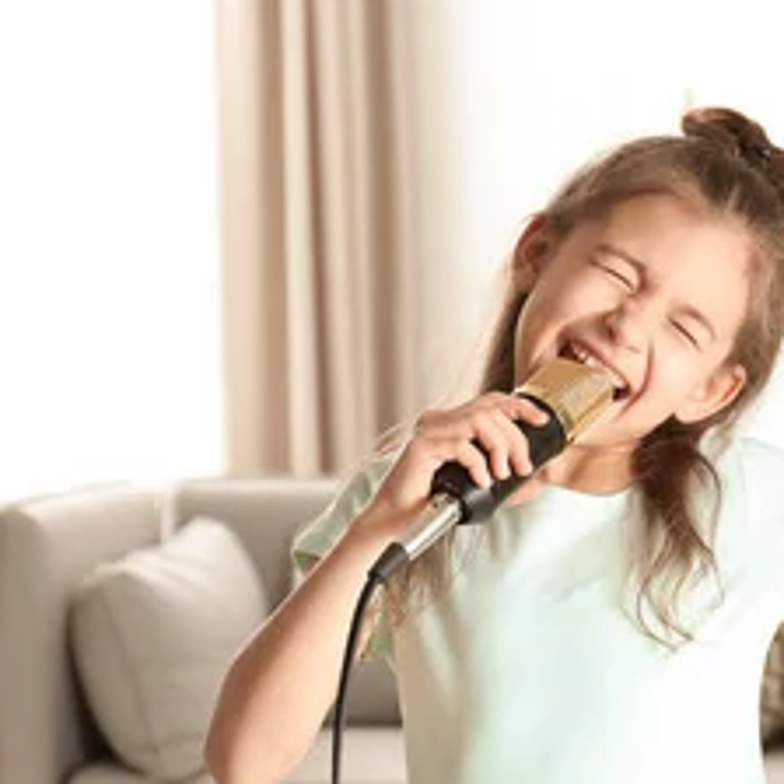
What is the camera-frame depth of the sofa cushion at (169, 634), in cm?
378.9
